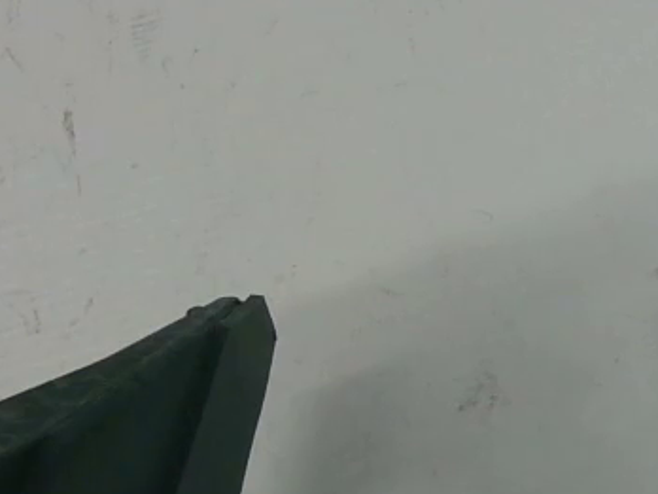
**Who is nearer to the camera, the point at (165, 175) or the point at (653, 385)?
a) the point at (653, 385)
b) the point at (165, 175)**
a) the point at (653, 385)

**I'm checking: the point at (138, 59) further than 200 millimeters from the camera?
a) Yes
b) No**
a) Yes

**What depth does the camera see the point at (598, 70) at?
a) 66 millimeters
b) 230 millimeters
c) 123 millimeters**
b) 230 millimeters

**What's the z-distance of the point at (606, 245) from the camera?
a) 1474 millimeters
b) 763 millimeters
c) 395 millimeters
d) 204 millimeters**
d) 204 millimeters

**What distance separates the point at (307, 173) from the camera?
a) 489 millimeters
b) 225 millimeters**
b) 225 millimeters

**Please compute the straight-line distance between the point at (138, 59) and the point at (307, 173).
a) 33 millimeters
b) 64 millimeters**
b) 64 millimeters

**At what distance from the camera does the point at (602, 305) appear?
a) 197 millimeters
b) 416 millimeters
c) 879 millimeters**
a) 197 millimeters

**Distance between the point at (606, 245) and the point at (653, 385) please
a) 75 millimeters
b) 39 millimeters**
b) 39 millimeters

